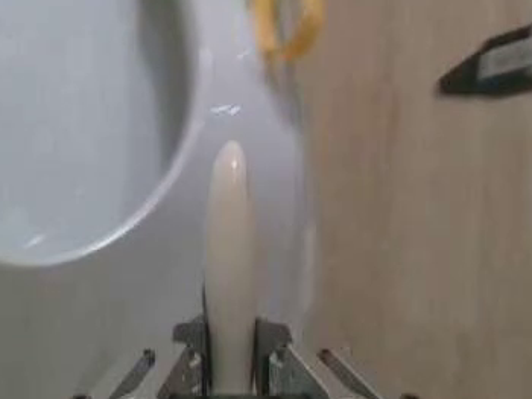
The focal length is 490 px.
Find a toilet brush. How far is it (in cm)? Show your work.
Pixel: (230, 253)
Edge pixels: (205, 267), (254, 267)
Span in pixels = 254 - 205 = 49 px
Physical span ≈ 1.8 cm
Distance = focal length × physical span / span in pixels = 490 × 1.8 / 49 = 18.0 cm
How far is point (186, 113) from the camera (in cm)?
30.5
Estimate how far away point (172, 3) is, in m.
0.339
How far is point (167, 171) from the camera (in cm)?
27.6
